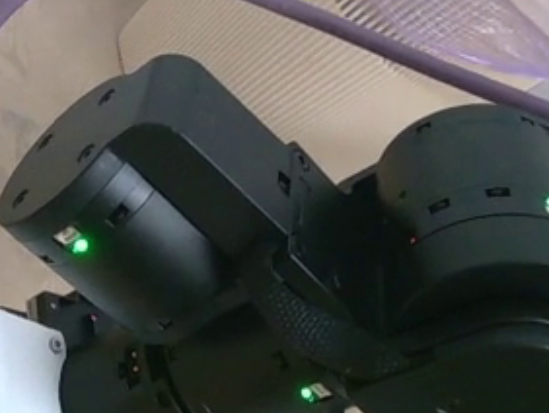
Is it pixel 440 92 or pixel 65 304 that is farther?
pixel 440 92

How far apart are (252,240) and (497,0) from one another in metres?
0.328

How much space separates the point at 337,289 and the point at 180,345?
0.063 meters

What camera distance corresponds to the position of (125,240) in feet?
0.645

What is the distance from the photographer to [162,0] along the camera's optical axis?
0.614m

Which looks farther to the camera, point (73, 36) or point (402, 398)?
point (73, 36)

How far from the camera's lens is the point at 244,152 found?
0.678 feet

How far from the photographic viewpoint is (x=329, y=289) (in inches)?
8.02

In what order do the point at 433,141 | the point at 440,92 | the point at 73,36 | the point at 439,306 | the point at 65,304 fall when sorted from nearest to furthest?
the point at 439,306, the point at 433,141, the point at 65,304, the point at 440,92, the point at 73,36

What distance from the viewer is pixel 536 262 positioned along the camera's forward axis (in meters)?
0.187

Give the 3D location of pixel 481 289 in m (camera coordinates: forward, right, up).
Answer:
(0.193, 0.048, -0.020)

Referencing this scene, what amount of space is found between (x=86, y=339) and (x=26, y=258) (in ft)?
0.611

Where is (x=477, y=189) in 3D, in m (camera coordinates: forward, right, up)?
(0.207, 0.051, 0.004)

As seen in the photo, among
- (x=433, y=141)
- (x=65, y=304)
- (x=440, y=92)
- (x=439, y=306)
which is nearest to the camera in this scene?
(x=439, y=306)

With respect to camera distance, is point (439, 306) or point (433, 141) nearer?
point (439, 306)

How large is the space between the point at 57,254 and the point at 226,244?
46 millimetres

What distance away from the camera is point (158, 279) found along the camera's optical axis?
20.5cm

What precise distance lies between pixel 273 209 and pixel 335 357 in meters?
0.042

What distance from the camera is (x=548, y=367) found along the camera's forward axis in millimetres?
192

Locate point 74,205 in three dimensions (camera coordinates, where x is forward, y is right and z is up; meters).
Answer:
(0.189, -0.051, 0.000)

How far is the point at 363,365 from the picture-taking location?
204mm

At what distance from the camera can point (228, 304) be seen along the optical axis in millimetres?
218

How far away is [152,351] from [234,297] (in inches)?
1.96
